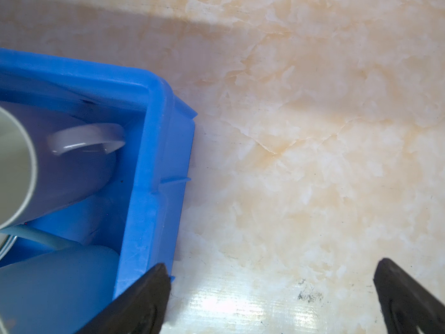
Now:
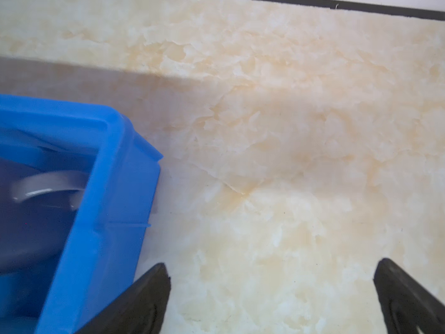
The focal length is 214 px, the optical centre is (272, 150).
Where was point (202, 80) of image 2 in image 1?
[232, 26]
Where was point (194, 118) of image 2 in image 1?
[225, 72]
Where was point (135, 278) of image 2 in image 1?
[181, 221]
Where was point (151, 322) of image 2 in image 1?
on the gripper
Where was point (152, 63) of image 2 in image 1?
[177, 4]
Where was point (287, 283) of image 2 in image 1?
[313, 235]
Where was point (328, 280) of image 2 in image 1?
[351, 236]
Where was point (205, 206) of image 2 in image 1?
[239, 163]
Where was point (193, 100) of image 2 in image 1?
[223, 51]
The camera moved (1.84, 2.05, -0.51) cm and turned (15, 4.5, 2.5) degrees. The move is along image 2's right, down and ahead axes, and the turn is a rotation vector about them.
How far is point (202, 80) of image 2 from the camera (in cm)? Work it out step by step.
Same point in image 1: (232, 26)
Lens distortion: small, but non-square pixels can throw off triangulation
Depth ~ 27.5 cm
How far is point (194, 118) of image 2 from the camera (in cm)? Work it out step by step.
Same point in image 1: (225, 72)
Lens distortion: small, but non-square pixels can throw off triangulation
Depth ~ 25.8 cm
